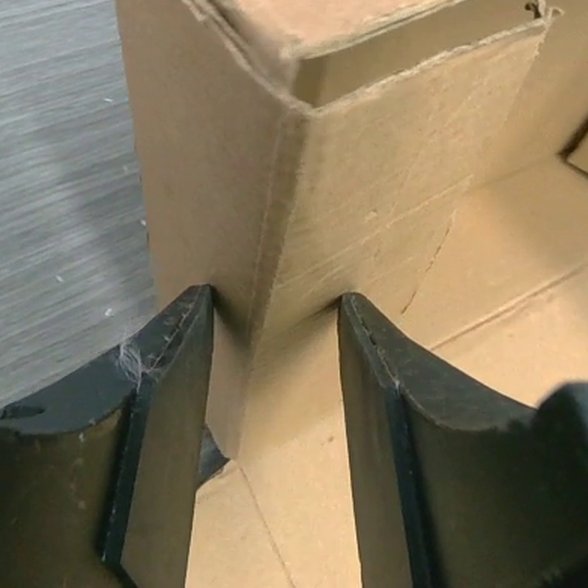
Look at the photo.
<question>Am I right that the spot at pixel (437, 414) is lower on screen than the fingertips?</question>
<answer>Yes</answer>
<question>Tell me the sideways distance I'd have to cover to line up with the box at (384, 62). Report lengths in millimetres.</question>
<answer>Right by 18 mm</answer>
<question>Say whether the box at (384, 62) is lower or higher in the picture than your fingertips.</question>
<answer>Higher</answer>
